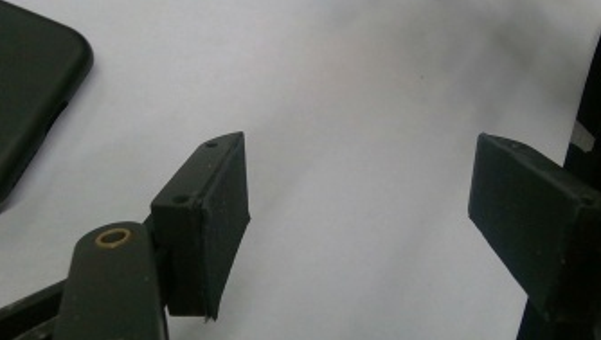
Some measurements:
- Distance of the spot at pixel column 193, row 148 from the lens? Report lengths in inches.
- The camera is 6.4 inches from the spot at pixel column 193, row 148.
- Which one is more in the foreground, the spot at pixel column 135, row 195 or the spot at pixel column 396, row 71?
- The nearer one is the spot at pixel column 135, row 195.
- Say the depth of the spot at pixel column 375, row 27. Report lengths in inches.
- It's roughly 9.5 inches from the lens.
